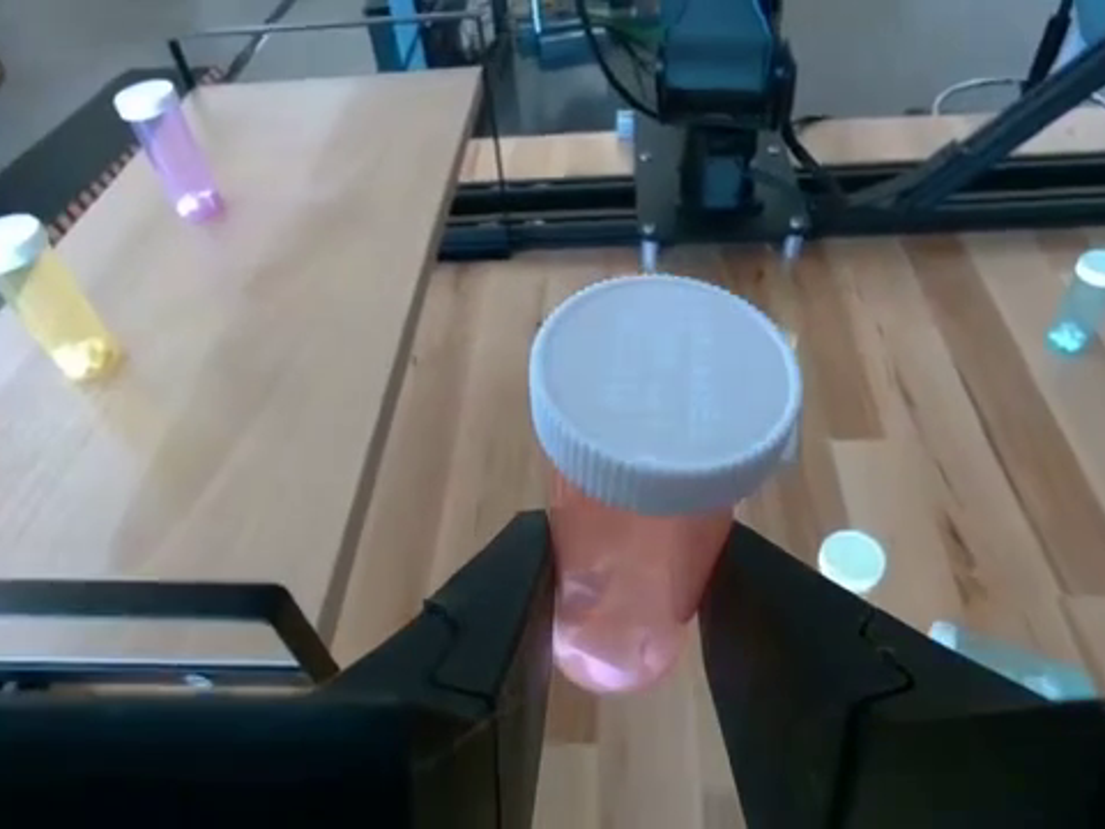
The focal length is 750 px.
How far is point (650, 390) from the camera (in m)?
0.069
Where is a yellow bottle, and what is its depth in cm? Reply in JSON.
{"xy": [8, 254], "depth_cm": 26.2}
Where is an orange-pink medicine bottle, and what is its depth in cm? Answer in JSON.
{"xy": [664, 367], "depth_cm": 7.0}
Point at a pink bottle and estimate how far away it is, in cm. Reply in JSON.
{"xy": [146, 102], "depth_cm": 34.2}
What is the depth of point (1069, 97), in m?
0.483
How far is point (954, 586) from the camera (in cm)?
36.6
